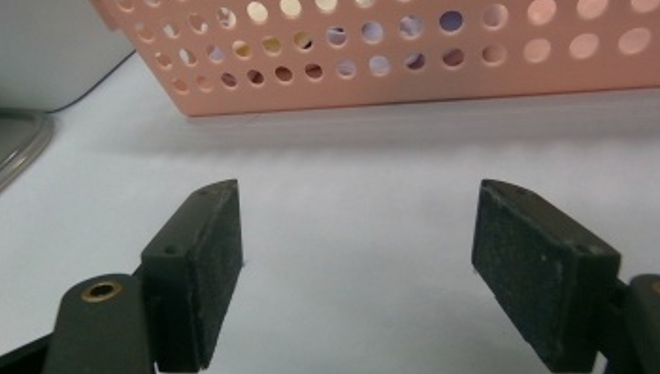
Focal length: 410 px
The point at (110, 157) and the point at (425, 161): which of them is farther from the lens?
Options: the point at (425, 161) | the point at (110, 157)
the point at (110, 157)

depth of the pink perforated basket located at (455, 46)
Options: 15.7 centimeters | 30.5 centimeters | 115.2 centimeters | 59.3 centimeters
15.7 centimeters

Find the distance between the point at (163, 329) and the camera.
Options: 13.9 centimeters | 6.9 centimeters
6.9 centimeters

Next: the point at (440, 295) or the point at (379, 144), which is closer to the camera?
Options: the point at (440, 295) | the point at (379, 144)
the point at (440, 295)

